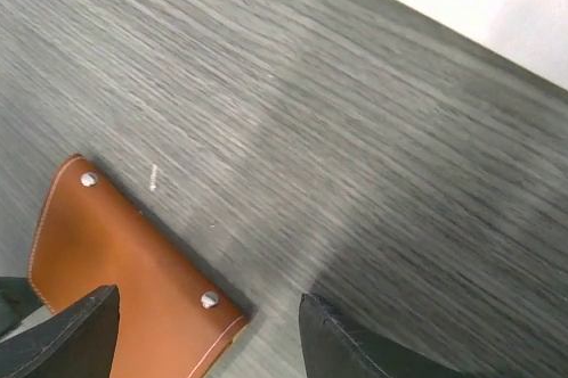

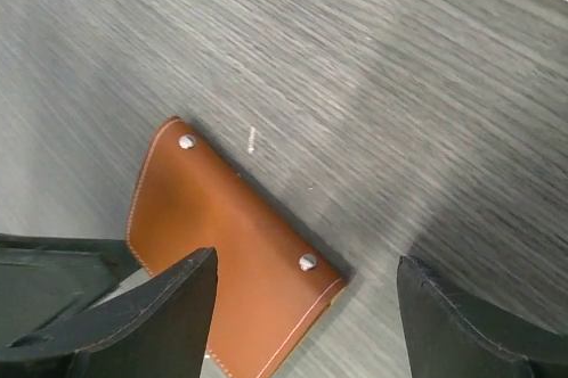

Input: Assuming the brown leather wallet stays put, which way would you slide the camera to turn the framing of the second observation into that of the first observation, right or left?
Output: right
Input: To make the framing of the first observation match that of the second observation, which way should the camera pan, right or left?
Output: left
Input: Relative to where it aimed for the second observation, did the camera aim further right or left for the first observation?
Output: right
